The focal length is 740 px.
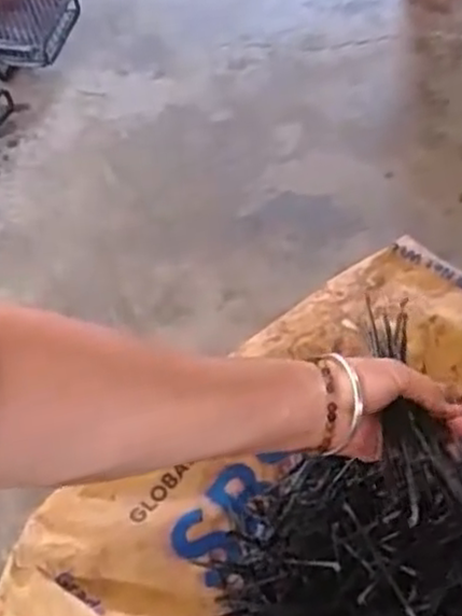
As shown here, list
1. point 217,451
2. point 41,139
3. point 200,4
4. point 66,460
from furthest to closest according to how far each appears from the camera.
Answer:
point 200,4
point 41,139
point 217,451
point 66,460

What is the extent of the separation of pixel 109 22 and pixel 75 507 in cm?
91.0

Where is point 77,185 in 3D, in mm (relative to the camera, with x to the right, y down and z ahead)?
(-214, -172, 1040)

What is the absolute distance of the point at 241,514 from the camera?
730mm

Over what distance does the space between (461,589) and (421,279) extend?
34.3 centimetres

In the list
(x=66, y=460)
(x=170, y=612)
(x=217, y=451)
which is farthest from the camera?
(x=170, y=612)

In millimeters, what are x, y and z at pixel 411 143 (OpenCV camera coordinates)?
(256, -233, 1015)

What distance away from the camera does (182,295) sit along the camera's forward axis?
93.5 centimetres

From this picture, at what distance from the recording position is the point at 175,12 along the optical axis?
1314 millimetres

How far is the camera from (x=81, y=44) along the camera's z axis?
4.100 feet

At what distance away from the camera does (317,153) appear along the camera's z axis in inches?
40.91

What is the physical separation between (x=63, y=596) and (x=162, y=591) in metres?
0.087

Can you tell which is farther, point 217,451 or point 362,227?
point 362,227

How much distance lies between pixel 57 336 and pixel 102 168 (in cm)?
72.9

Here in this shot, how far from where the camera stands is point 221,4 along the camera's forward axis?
130.3 cm

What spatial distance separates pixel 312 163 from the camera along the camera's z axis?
1.028m

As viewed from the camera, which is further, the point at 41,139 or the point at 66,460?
the point at 41,139

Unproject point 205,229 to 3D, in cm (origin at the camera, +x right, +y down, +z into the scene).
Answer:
(-3.4, -10.6, 99.2)

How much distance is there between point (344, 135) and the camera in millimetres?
1060

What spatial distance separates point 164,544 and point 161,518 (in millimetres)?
23

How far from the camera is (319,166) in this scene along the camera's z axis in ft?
3.342

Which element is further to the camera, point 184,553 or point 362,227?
point 362,227

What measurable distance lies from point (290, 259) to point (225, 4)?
62.3 centimetres
